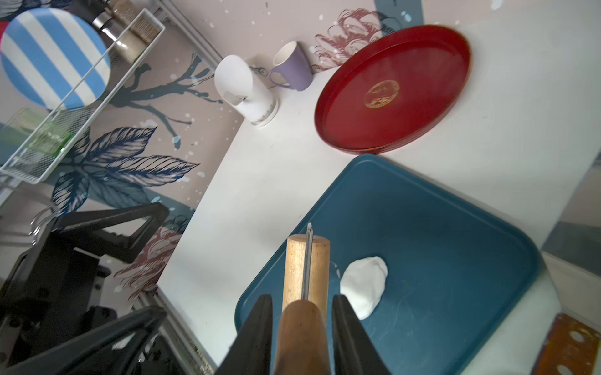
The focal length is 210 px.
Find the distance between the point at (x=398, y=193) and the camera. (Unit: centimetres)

Roughly 32.8 centimetres.

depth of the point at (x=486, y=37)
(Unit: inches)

It's about 14.5 inches away.

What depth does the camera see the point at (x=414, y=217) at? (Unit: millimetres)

The point at (x=414, y=217) sits about 299 millimetres away.

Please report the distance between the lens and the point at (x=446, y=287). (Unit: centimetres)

It's 24.6 centimetres away.

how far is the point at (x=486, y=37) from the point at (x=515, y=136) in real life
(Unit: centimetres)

Just about 20.7 centimetres.

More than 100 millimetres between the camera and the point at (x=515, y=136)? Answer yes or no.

Yes

